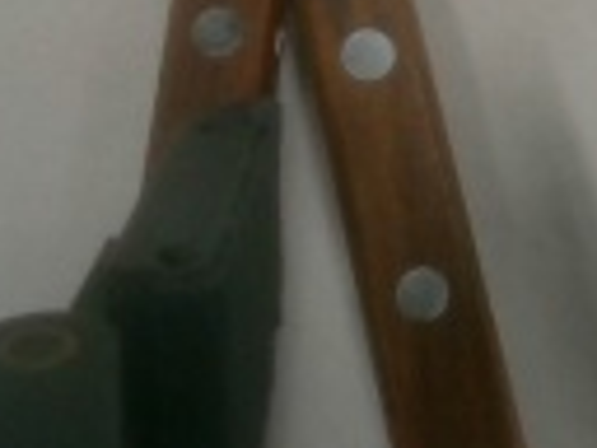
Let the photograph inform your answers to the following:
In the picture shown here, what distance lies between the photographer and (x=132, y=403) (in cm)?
7.0

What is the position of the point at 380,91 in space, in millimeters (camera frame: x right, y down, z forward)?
(9, -14, 106)

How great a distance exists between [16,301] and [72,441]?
74mm

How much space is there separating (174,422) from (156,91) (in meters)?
0.063

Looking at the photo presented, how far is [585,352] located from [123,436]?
0.251ft

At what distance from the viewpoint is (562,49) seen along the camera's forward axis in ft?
0.401

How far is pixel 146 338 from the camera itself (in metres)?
0.071

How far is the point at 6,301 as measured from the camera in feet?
0.430

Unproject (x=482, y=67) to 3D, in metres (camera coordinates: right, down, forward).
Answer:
(0.023, -0.019, 0.123)

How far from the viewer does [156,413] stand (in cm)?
7.3

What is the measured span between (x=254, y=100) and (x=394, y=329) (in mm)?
27

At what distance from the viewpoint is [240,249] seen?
3.07 inches

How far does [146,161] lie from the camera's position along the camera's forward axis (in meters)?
0.125

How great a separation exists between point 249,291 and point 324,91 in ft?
0.103

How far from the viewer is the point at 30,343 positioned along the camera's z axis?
0.069 meters

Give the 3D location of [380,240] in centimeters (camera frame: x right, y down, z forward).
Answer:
(0.8, 0.1, 10.4)

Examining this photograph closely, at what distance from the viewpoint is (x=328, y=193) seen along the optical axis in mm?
126
